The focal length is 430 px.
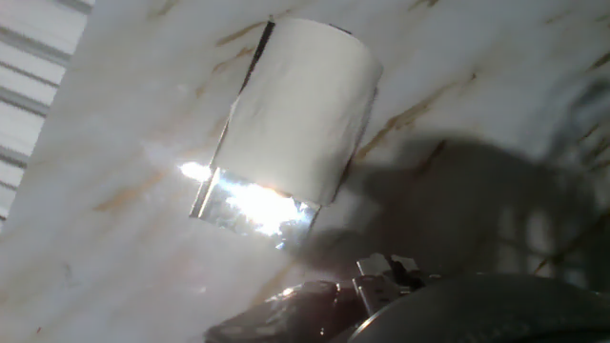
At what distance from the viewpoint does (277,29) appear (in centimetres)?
29.6

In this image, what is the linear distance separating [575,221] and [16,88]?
0.507m

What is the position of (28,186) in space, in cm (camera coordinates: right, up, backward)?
(-23.3, -1.0, -35.7)

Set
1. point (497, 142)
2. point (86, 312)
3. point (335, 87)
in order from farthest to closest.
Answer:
point (497, 142) > point (86, 312) > point (335, 87)

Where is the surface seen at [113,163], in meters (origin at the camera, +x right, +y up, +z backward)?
(-0.166, 0.009, -0.364)

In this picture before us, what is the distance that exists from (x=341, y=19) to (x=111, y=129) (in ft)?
0.723

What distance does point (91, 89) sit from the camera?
0.364 meters

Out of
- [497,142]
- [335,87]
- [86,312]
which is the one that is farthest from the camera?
[497,142]

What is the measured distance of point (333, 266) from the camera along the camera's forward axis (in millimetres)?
381

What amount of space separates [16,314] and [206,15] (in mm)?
295

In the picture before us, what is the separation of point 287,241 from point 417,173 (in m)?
0.132

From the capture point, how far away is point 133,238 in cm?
36.4

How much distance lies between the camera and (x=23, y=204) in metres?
0.356

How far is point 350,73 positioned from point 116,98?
0.685ft

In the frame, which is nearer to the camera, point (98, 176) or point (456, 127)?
point (98, 176)

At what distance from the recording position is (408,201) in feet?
1.277

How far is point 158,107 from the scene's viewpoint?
369 millimetres

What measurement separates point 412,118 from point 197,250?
22.2cm

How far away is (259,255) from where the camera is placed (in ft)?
1.228

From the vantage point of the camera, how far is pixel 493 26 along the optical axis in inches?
15.86

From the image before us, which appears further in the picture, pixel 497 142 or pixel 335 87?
pixel 497 142

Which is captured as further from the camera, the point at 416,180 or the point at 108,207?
the point at 416,180

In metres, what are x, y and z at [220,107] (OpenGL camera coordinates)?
(-0.079, 0.058, -0.374)
